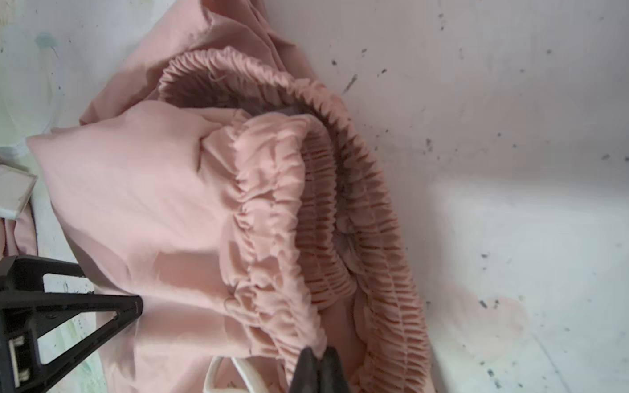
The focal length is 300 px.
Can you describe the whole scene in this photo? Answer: A bunched-up piece of pink fabric with gathered, elastic-looking edges lies on a pale, scuffed surface marked with dark specks. Black gripper parts reach in from the left and bottom edges, and a white loop shows near the bottom.
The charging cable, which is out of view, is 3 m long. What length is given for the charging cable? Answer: 3 m
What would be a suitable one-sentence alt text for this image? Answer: Black gripper fingers at a crumpled pink cloth with ruffled edges on a marked white surface.
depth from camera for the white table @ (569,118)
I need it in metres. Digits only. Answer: 0.112
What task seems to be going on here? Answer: Handling a piece of cloth
